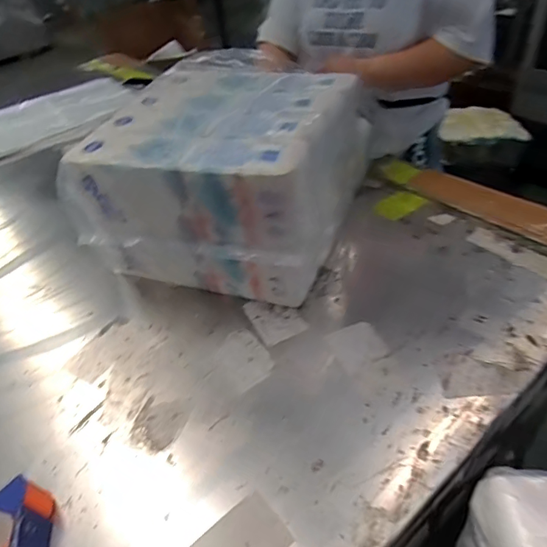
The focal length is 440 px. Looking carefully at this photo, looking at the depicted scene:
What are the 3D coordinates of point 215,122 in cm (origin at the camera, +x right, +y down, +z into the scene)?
(-9.1, -23.7, 68.6)

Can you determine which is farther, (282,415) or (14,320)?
(14,320)

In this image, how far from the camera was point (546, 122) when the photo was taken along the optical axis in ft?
5.73

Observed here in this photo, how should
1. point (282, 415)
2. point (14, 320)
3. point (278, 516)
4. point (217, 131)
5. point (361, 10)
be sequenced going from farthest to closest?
1. point (361, 10)
2. point (14, 320)
3. point (217, 131)
4. point (282, 415)
5. point (278, 516)

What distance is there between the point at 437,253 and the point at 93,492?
0.65 m

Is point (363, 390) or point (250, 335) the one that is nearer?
point (363, 390)

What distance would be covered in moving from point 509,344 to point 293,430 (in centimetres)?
33.1

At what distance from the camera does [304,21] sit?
923 mm

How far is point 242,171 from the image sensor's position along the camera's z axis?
57.6cm

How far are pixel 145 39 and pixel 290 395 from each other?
1769 mm

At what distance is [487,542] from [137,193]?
59.5 centimetres

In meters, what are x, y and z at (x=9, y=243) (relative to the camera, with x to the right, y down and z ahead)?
(-0.521, -0.060, 0.866)

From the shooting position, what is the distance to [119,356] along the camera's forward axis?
0.71 meters

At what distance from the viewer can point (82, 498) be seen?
0.55m

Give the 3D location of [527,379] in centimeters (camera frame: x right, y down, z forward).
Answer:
(33.8, 14.1, 58.5)

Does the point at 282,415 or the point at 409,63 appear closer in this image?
the point at 282,415

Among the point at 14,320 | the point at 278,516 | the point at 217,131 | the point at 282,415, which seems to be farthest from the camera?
the point at 14,320

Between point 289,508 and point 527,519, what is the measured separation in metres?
0.26

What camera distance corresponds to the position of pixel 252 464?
551mm

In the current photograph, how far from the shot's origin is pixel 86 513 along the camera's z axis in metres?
0.53

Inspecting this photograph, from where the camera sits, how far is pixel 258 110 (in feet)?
2.35

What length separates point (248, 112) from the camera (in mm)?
717

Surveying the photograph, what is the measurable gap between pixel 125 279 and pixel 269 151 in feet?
1.34
